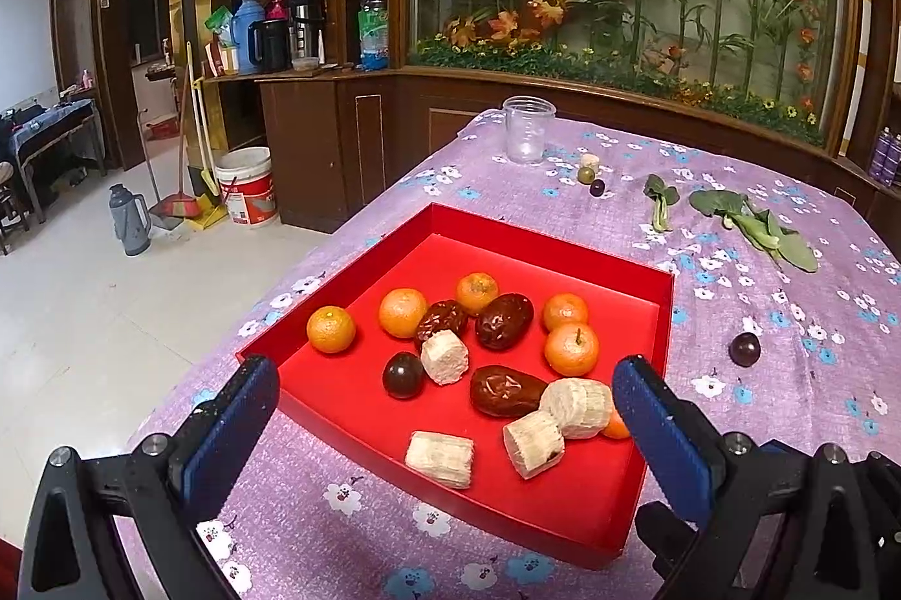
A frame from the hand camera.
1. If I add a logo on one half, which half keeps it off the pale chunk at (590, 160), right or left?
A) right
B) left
B)
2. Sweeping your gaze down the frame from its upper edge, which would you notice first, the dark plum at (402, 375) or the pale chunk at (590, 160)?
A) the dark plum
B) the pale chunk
B)
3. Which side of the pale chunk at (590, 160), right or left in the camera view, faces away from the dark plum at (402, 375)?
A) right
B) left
A)
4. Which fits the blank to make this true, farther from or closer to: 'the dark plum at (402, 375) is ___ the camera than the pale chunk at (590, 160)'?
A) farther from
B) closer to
B)
